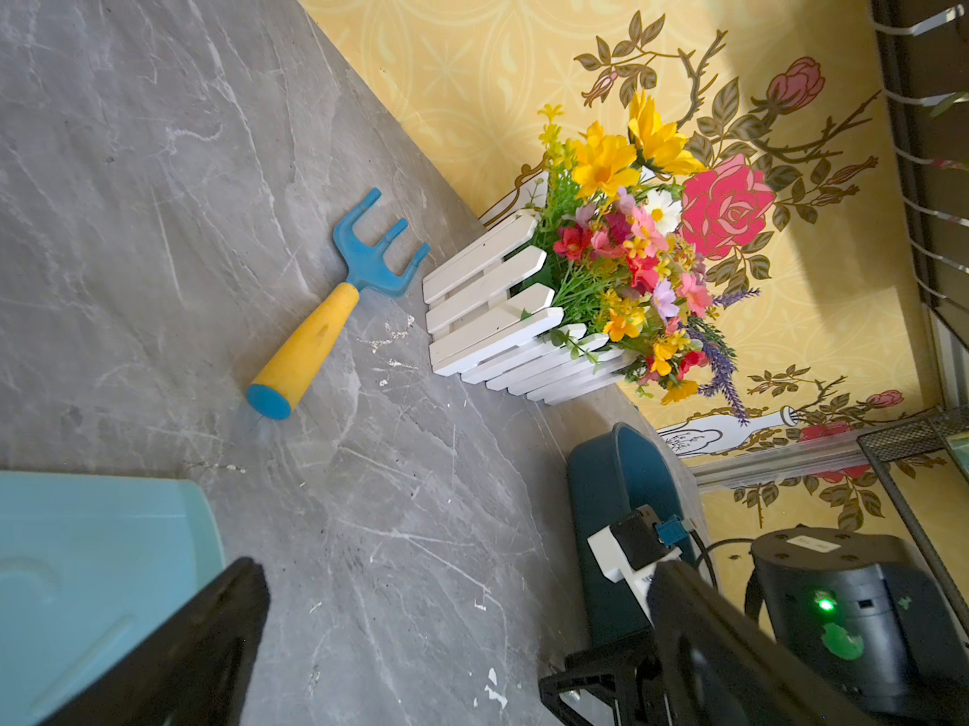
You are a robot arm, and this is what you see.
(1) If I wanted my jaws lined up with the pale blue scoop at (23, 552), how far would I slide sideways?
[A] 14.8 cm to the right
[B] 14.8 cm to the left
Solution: B
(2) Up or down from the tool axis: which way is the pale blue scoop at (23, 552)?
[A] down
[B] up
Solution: A
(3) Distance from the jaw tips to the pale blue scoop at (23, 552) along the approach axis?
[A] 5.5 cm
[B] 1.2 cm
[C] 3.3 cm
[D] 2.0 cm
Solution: C
